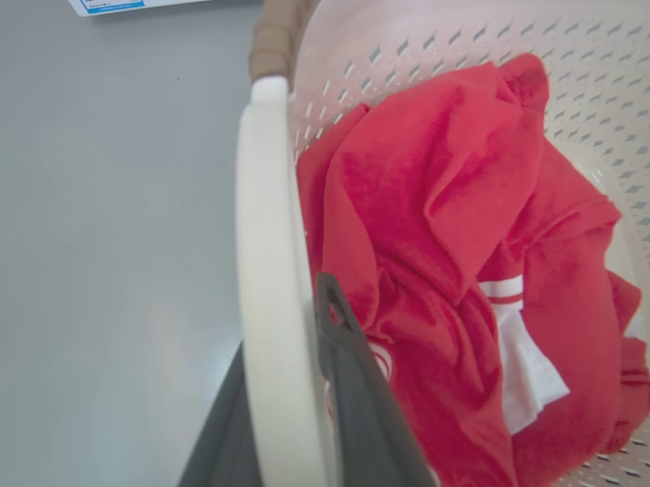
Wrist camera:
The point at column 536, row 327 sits 6.7 inches from the camera.
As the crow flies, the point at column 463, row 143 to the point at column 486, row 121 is 0.7 inches.
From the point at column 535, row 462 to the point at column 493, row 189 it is 5.3 inches.
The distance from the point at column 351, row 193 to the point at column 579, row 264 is 4.7 inches.
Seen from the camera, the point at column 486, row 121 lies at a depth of 6.2 inches.
